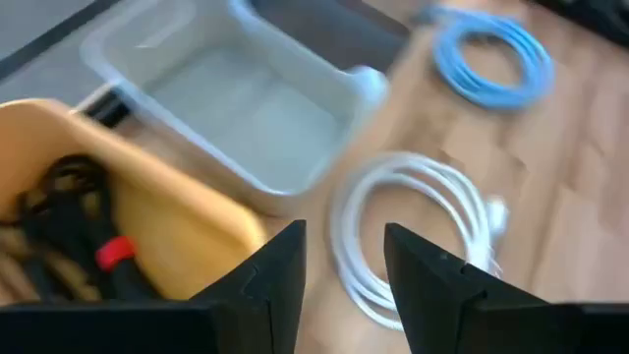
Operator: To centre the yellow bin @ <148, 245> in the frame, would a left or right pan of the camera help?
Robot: left
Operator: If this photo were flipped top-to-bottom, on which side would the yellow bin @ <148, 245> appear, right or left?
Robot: left
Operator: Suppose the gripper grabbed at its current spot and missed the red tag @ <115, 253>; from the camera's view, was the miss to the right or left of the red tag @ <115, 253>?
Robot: right
